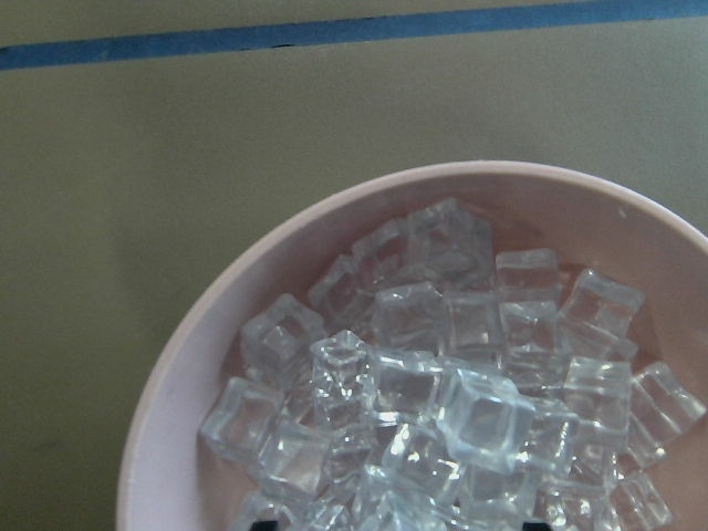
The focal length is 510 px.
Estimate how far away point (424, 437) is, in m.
0.18
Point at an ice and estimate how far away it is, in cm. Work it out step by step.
Pixel: (235, 430)
Edges: (219, 456), (262, 385)
Apparent size = √((262 − 219)² + (456 − 385)²) = 83 px
True size ≈ 2.9 cm
Distance from the camera = focal length × true size / apparent size = 510 × 2.9 / 83 = 17.8 cm
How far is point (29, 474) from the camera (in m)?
0.23
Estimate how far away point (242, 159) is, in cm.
23.1
